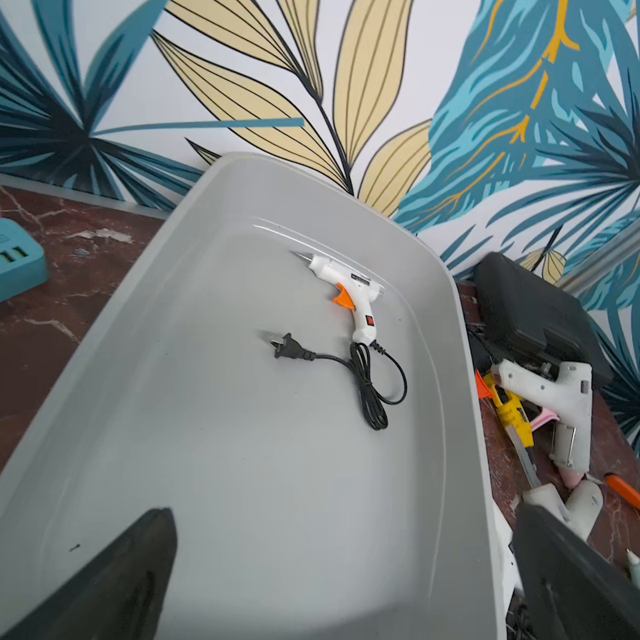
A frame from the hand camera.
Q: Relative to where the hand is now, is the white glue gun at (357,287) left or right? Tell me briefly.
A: Easy: right.
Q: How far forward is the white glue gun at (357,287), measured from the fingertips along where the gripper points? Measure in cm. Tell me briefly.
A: Around 38.1 centimetres forward.
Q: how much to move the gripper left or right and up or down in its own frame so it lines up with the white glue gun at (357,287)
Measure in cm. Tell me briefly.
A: It's 1.8 centimetres right and 9.3 centimetres down.
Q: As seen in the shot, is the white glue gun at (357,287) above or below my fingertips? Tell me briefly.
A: The white glue gun at (357,287) appears above the fingertips in the shot.
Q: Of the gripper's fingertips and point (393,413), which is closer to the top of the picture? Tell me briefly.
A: Point (393,413) is closer to the top edge than the gripper's fingertips.
